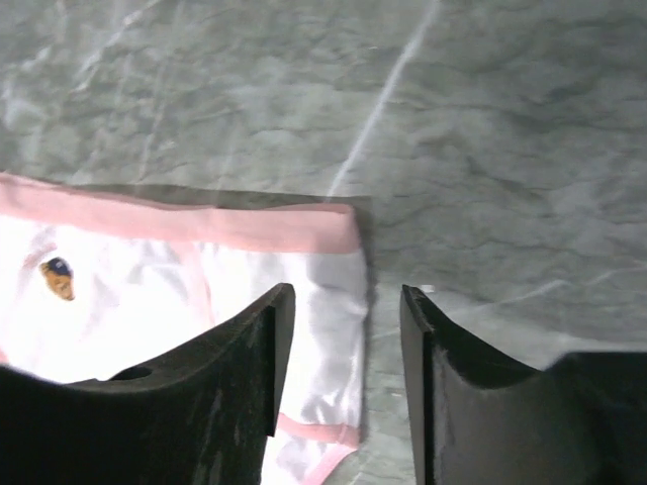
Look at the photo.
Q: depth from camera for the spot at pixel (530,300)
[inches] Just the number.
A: 5.8
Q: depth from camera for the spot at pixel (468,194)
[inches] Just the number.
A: 5.6
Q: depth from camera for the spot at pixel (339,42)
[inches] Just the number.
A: 5.6
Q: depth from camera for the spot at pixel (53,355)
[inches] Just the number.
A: 9.8
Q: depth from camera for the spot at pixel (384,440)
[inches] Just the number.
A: 7.5
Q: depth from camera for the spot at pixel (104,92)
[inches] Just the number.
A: 7.2
